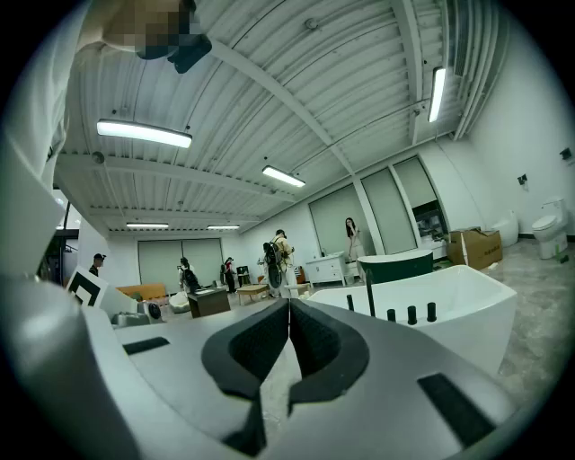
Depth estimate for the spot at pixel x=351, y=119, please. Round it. 1.78 meters
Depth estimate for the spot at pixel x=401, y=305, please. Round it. 0.66 meters
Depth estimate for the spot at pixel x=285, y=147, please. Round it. 2.26 meters
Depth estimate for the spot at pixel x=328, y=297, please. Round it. 1.39 meters
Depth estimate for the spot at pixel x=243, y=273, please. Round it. 5.20 meters
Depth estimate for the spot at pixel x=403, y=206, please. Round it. 2.70 meters
